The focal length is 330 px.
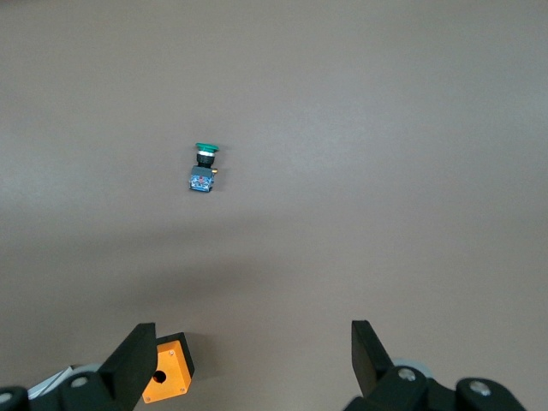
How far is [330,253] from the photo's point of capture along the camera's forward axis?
0.58 m

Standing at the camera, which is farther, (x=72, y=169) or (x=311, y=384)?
(x=311, y=384)

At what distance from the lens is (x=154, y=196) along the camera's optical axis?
0.57 metres

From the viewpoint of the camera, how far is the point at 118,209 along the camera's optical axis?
56.7cm

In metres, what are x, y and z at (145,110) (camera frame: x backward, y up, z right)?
(-0.552, 0.162, -0.219)

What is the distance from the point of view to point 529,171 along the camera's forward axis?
22.77 inches

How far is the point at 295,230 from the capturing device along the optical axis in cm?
57.9

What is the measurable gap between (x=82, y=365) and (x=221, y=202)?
38.7cm

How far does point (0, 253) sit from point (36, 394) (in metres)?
0.25

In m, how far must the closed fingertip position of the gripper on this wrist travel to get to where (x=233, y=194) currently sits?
0.42

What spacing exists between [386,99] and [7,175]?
2.148 feet

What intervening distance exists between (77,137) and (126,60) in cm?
15.3

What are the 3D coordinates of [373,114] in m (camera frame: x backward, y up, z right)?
(-0.563, 0.158, 0.166)

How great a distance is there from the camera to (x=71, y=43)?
53.8 centimetres

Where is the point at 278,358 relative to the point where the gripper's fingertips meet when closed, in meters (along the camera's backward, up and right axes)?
(-0.437, -0.216, 0.016)

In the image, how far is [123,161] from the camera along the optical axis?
559 mm

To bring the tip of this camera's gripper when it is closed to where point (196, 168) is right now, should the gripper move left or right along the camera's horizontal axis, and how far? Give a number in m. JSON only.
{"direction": "left", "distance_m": 0.118}

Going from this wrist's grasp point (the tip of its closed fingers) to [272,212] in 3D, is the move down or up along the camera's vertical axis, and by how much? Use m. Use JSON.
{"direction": "up", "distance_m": 0.050}

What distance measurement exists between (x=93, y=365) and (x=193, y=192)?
36.1cm

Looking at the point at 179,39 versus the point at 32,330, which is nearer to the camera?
the point at 179,39

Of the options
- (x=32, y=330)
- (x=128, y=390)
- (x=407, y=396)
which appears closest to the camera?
(x=407, y=396)

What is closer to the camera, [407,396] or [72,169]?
[407,396]

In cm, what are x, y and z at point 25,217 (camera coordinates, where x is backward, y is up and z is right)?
(-56.2, -1.9, -43.0)

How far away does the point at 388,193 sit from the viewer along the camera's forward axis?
577 millimetres

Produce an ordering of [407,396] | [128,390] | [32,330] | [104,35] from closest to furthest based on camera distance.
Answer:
[407,396], [128,390], [104,35], [32,330]

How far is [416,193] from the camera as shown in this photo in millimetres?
578

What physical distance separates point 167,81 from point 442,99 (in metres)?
0.47
